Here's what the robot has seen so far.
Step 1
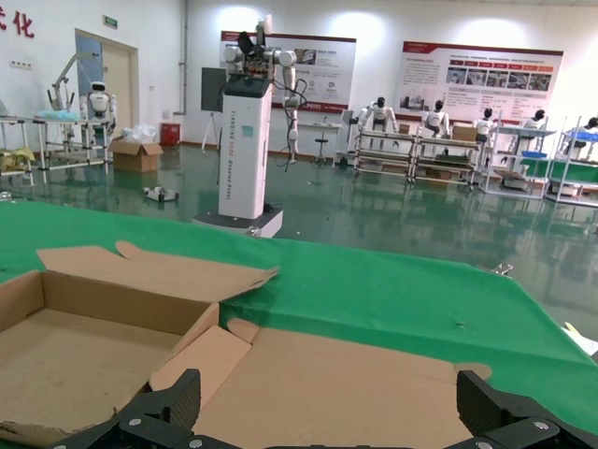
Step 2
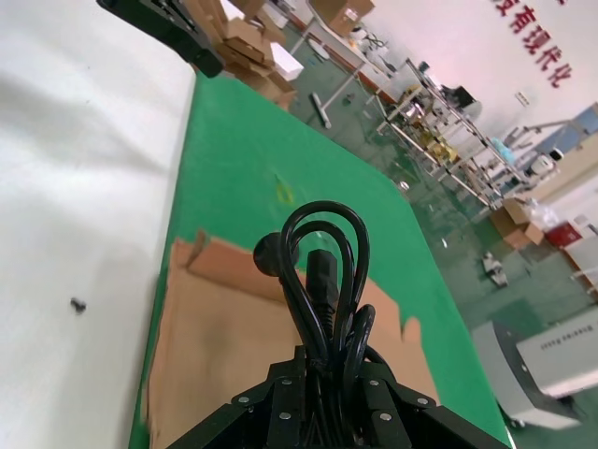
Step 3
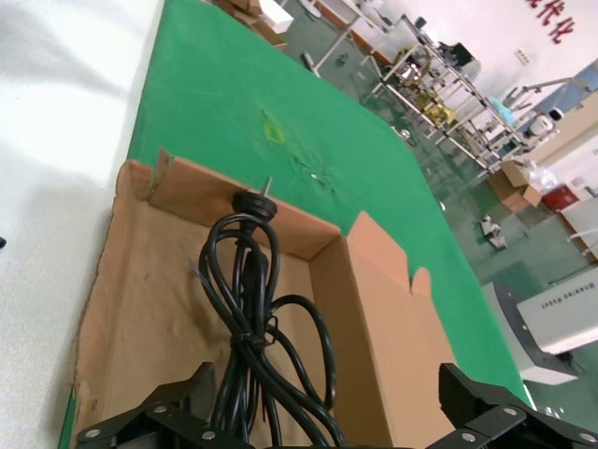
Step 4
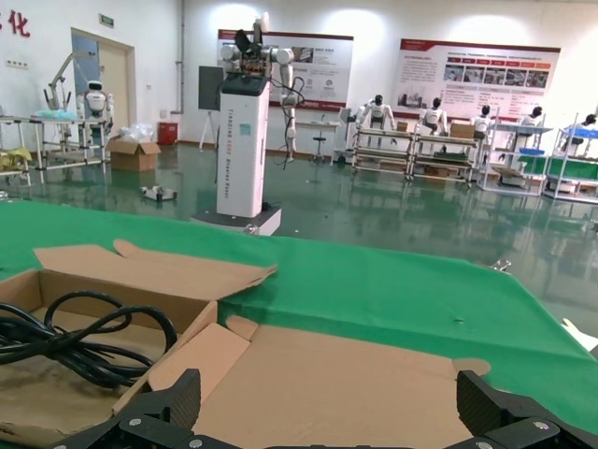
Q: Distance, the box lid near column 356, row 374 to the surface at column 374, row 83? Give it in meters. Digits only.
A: 6.59
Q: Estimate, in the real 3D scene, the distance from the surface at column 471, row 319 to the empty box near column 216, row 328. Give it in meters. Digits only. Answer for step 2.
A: 2.87
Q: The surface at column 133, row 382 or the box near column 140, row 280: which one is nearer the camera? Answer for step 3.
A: surface at column 133, row 382
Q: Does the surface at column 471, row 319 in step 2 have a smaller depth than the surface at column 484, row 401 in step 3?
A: No.
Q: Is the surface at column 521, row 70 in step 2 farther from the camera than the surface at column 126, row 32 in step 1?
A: No.
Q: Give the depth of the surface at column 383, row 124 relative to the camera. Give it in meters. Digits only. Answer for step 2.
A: 4.58
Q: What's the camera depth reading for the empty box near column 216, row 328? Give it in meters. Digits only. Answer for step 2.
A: 0.35
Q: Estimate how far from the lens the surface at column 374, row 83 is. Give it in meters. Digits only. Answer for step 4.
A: 6.31
